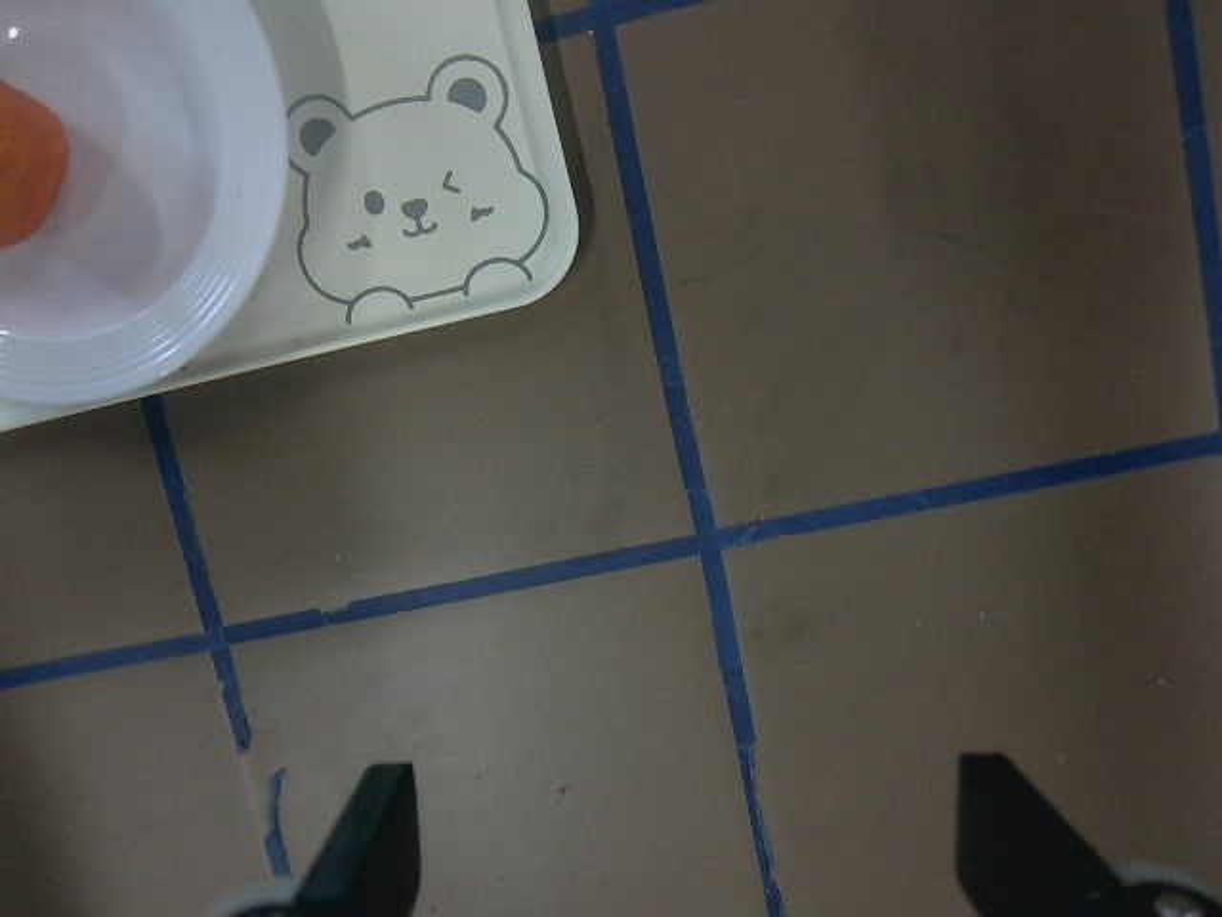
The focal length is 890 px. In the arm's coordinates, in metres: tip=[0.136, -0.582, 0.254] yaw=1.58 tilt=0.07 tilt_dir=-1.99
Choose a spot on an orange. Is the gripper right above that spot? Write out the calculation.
Orange: at (31, 128)
Where the gripper would land: (677, 536)
Offset right in the picture ≈ -0.267 m
Offset up in the picture ≈ 0.183 m
Picture right, in the arm's axes = (cos(yaw), sin(yaw)) = (cos(1.58), sin(1.58)) = (-0.009, 1.000)
Picture up, in the arm's axes = (-sin(yaw), cos(yaw)) = (-1.000, -0.009)
Move = offset right · picture right + offset up · picture up = -0.267 · (-0.009, 1.000) + 0.183 · (-1.000, -0.009) = (-0.181, -0.269) m
Goal = tip + move = (0.136, -0.582) + (-0.181, -0.269) = (-0.045, -0.851) m
Length of the move = √((-0.181)² + (-0.269)²) = 0.324 m
Lined up (within 0.02 m)? 0.324 ≥ 0.02, so no
